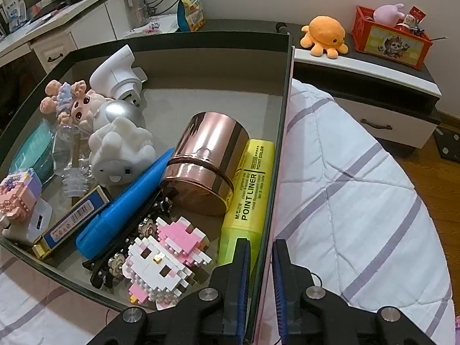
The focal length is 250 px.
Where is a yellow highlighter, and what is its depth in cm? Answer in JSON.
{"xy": [245, 217], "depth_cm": 14.6}
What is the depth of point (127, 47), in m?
0.188
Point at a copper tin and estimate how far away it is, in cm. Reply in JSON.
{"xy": [204, 161], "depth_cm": 13.5}
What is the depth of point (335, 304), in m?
0.071
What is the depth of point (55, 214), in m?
0.157
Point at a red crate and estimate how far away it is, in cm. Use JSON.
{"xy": [378, 39], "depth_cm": 79.6}
